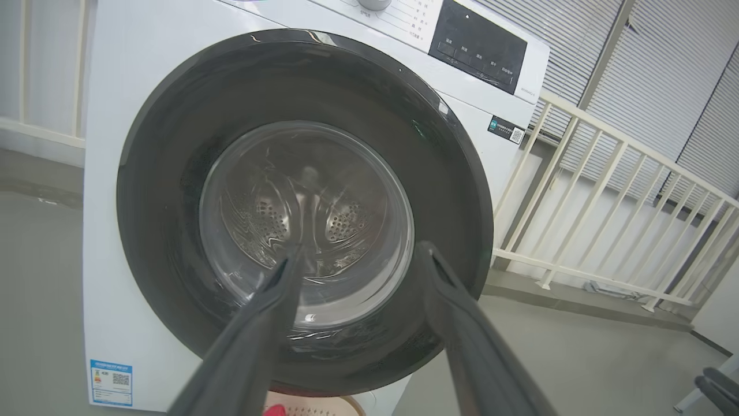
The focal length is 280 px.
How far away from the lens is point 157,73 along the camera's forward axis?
0.328 metres

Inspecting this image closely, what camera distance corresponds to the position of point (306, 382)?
40.4 cm

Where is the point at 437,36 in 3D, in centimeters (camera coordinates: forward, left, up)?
(39.2, -9.6, 23.4)

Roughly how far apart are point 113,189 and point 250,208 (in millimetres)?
174

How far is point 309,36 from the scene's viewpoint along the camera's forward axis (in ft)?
0.969

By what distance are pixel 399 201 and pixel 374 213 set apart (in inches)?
1.94

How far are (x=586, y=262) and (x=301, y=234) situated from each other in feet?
6.400

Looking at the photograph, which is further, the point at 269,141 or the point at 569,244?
the point at 569,244

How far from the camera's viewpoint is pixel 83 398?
480 mm

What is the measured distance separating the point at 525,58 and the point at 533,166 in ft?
4.250

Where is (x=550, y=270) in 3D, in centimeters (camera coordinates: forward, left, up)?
(168.2, -109.7, -41.9)

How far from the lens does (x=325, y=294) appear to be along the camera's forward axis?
1.590 feet

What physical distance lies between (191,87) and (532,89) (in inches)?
18.86

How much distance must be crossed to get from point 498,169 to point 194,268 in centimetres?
49.0

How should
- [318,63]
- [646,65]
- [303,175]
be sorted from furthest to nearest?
1. [646,65]
2. [303,175]
3. [318,63]

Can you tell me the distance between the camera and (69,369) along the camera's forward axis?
0.518 meters

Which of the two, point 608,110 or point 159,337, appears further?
point 608,110

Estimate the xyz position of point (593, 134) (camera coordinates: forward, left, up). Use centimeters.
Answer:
(142.2, -116.0, 34.9)

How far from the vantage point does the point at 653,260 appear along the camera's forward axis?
175.6cm

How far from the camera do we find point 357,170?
0.420 metres

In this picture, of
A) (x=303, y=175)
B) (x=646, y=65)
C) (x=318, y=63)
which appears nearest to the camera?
(x=318, y=63)

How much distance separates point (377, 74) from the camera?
308 mm

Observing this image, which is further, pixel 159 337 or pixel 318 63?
pixel 159 337
